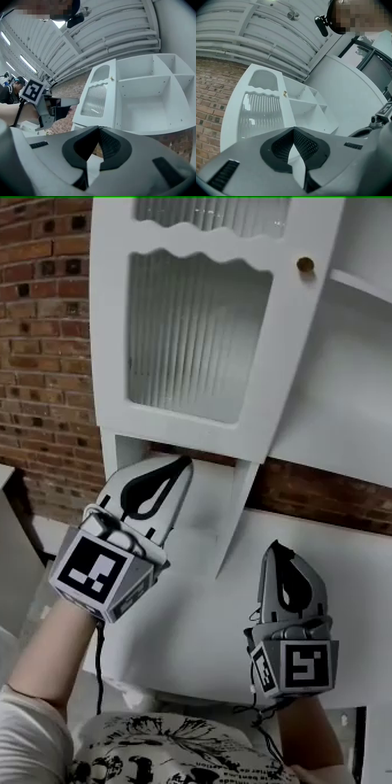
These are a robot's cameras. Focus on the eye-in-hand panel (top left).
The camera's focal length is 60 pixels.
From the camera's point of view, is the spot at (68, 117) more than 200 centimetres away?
No

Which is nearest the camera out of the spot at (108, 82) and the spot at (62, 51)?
spot at (108, 82)

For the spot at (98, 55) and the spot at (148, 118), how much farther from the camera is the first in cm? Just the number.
67.5

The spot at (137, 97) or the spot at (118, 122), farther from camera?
spot at (137, 97)

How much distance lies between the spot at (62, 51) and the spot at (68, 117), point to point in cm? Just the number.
196.9

